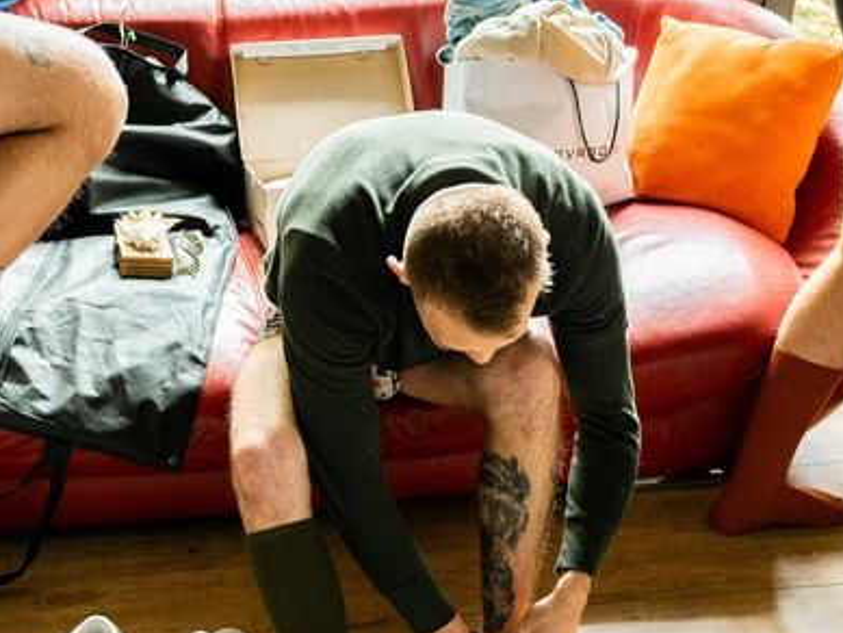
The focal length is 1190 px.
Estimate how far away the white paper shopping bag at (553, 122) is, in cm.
235.4
